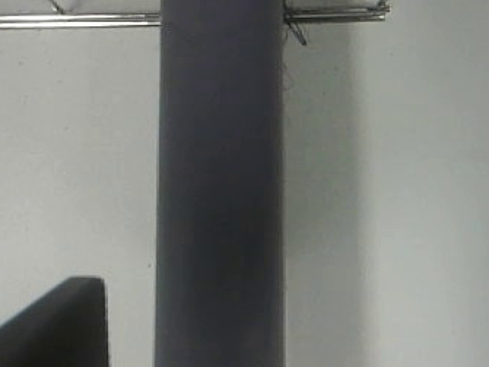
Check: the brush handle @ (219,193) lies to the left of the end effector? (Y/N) Y
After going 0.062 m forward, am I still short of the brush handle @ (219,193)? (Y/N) N
